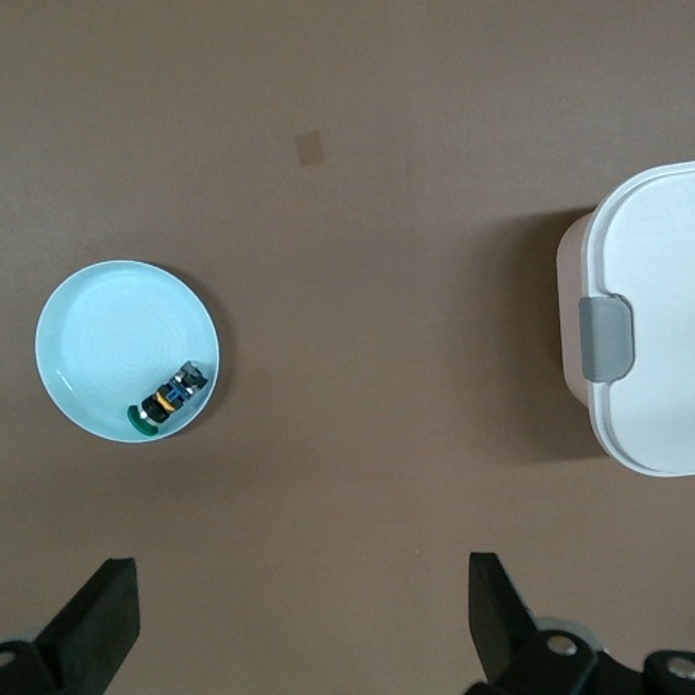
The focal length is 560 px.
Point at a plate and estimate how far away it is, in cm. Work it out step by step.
Location: (123, 322)
Edges: (60, 285), (193, 418)
Size in the image = √((193 − 60)² + (418 − 285)²) = 188 px
Actual size ≈ 18.5 cm
Distance = focal length × actual size / size in the image = 560 × 18.5 / 188 = 55.1 cm
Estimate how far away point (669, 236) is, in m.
0.402
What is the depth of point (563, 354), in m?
0.543
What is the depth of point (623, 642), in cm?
62.4
